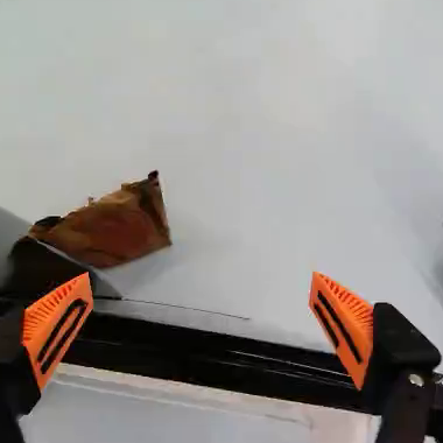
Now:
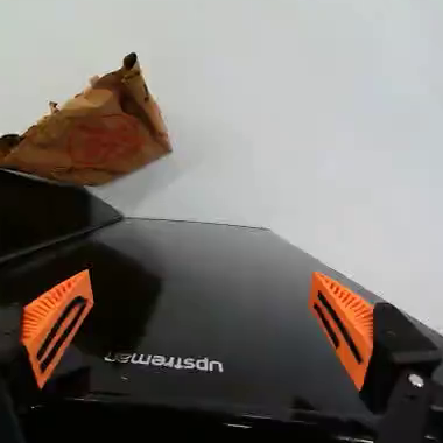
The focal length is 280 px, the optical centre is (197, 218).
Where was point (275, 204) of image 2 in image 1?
[257, 297]
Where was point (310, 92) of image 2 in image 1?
[283, 210]
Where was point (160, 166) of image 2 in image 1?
[159, 256]
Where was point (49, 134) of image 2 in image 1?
[82, 220]
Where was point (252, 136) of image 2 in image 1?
[238, 239]
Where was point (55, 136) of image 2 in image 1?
[86, 222]
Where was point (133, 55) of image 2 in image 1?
[155, 172]
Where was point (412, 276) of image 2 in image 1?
hidden
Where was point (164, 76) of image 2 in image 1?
[172, 189]
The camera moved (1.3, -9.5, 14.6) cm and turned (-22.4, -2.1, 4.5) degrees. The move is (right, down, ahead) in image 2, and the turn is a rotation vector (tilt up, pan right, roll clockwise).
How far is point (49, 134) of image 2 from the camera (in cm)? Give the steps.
Same point in image 1: (82, 220)
Lens distortion: small
Corrected for the turn = (82, 220) rotated by (22.4, 2.1, -4.5) degrees = (82, 115)
Disparity in x = 82 − 49 = 33 px
Pixels from centre = 82 − 197 = -115 px
Depth = (focal length × move right − pixels from centre × move ahead) ÷ disparity = (280 × 1.3 − (-115) × 14.6) ÷ 33 = (364 − (-1679)) ÷ 33 = 2043 ÷ 33 = 61.9 cm
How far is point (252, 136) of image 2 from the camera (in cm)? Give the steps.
Same point in image 1: (238, 239)
Lens distortion: small
Corrected for the turn = (238, 239) rotated by (22.4, 2.1, -4.5) degrees = (248, 122)
Disparity in y = 122 − 136 = -14 px
Pixels from centre = 122 − 218 = -96 px
Depth = (focal length × move down − pixels from centre × move ahead) ÷ disparity = (280 × (-9.5) − (-96) × 14.6) ÷ (-14) = (-2660 − (-1401.6)) ÷ (-14) = -1258.4 ÷ (-14) = 89.9 cm
